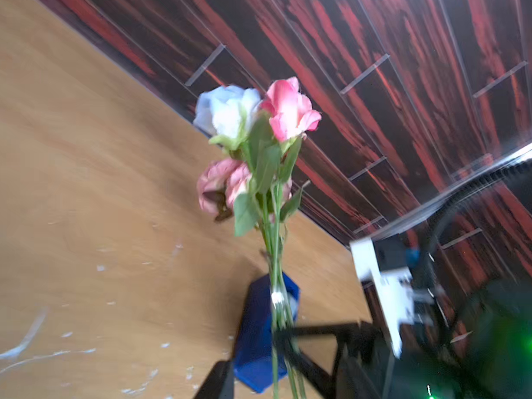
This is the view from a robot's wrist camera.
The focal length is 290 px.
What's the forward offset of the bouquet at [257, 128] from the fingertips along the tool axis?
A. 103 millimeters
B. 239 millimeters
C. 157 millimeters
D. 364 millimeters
B
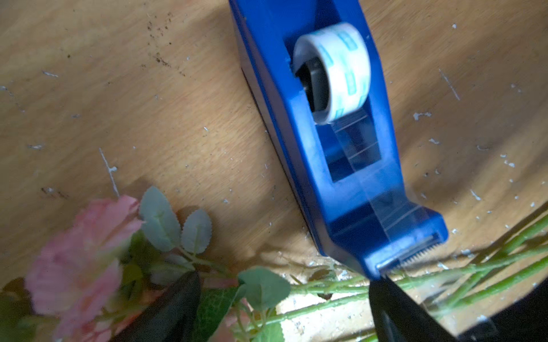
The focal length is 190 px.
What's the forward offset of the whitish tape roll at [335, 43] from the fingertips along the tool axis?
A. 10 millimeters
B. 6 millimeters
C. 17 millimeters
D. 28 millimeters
D
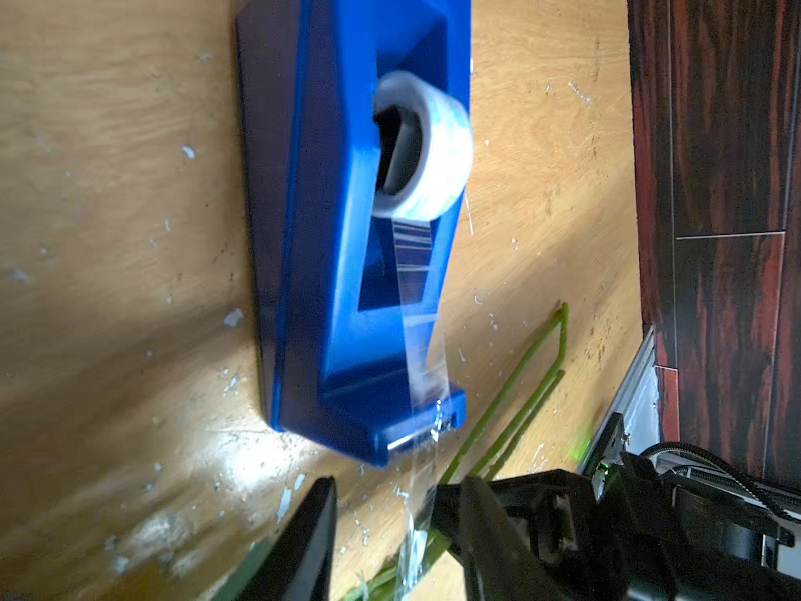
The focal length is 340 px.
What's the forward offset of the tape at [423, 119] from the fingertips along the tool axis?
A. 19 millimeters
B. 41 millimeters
B
